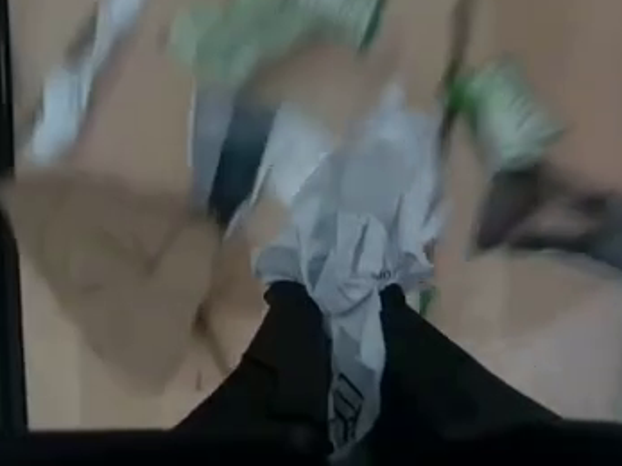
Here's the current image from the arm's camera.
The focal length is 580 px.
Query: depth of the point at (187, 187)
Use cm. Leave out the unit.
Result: 29.2
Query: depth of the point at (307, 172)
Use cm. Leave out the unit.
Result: 28.1
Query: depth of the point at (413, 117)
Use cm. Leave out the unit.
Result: 28.0
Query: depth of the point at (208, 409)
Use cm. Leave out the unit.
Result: 6.2
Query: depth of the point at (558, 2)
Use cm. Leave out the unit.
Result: 27.3
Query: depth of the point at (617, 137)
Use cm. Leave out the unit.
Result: 27.4
